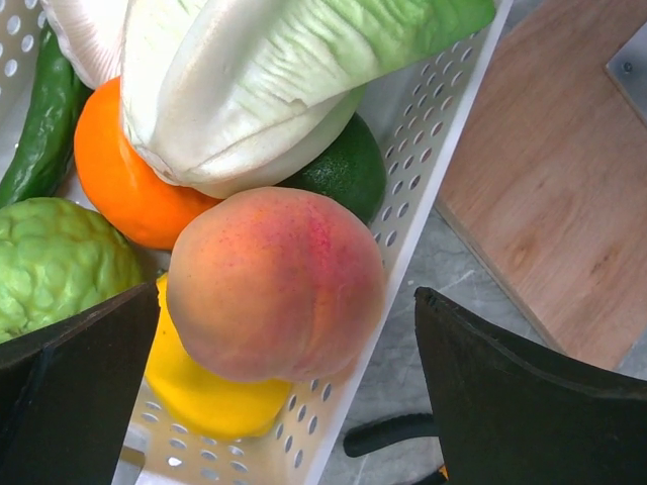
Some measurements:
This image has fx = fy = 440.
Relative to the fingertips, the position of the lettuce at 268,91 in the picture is higher.
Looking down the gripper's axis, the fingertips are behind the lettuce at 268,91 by 0.042 m.
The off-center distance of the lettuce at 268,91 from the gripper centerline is 0.004 m left.
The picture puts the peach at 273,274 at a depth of 0.137 m.
